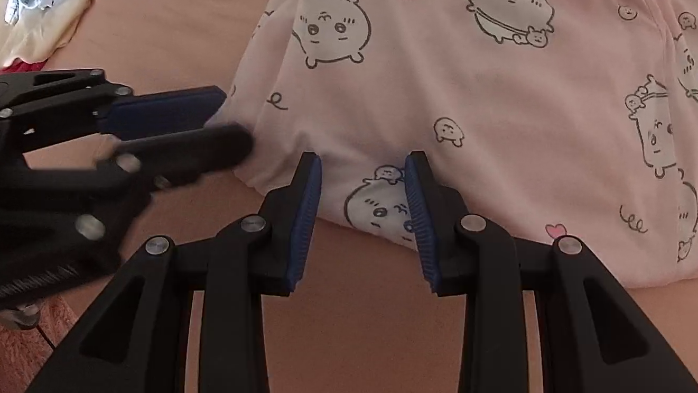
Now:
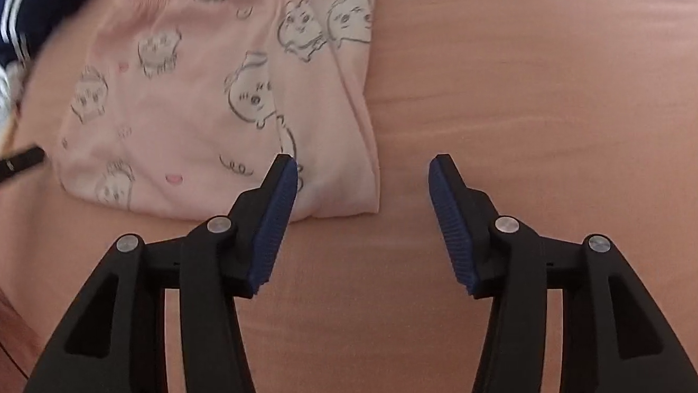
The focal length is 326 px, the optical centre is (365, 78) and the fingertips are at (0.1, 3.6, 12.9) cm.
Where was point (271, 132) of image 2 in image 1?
[672, 187]
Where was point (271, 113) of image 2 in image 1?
[672, 163]
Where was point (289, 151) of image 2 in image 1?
[691, 216]
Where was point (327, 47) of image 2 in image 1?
out of view
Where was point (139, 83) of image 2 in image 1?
[469, 43]
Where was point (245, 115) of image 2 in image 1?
[646, 156]
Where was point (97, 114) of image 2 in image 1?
[348, 63]
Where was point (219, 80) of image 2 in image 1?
[619, 97]
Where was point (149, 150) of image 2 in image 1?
[512, 170]
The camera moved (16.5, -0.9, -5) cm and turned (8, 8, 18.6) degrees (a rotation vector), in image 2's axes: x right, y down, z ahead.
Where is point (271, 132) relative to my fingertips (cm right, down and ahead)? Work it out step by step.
In image 1: (672, 187)
Lens distortion: too large to triangulate
Estimated depth ≈ 14.3 cm
Right of the camera ≈ -4.3 cm
Down from the camera ≈ 2.4 cm
From the fingertips = (right, down, depth) - fingertips = (-4.3, 2.4, 14.3) - (0.1, 3.6, 12.9) = (-4.4, -1.2, 1.4) cm
Between the fingers? no
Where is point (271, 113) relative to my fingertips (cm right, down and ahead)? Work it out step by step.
In image 1: (672, 163)
Lens distortion: too large to triangulate
Estimated depth ≈ 14.7 cm
Right of the camera ≈ -4.4 cm
Down from the camera ≈ 1.6 cm
From the fingertips = (right, down, depth) - fingertips = (-4.4, 1.6, 14.7) - (0.1, 3.6, 12.9) = (-4.5, -2.0, 1.8) cm
Between the fingers? no
